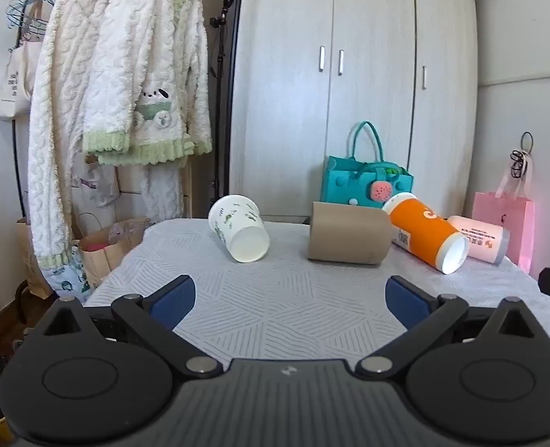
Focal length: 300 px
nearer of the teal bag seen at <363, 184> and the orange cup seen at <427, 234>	The orange cup.
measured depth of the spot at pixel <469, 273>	363 millimetres.
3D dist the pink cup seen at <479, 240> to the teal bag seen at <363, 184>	539 millimetres.
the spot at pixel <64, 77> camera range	631 millimetres.
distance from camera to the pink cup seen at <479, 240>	387 millimetres.
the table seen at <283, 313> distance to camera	279 millimetres.
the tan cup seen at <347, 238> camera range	361 millimetres.
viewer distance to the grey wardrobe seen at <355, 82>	986 millimetres.
